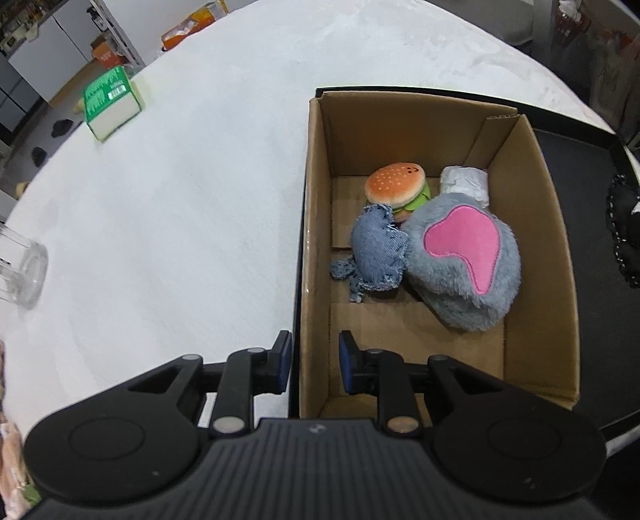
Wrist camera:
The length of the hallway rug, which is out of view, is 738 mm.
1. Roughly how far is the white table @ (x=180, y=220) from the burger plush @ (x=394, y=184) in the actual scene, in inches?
About 7.9 inches
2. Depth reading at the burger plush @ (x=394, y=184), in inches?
About 7.3 inches
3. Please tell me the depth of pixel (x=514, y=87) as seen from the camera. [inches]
About 9.9 inches
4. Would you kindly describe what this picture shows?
A black two-jawed gripper is held over a white table beside an open cardboard box containing a toy burger, a blue denim item, a grey fluffy item with a pink patch and a white item.
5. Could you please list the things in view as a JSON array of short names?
["white table", "cardboard box", "toy burger", "blue denim item", "grey fluffy item with a pink patch", "white wrapped item", "green and white pack", "clear glass container", "black gripper"]
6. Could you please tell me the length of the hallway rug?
738 mm
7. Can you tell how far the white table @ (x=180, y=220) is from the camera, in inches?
About 10.5 inches
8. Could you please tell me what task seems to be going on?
Picking or placing soft items in a box
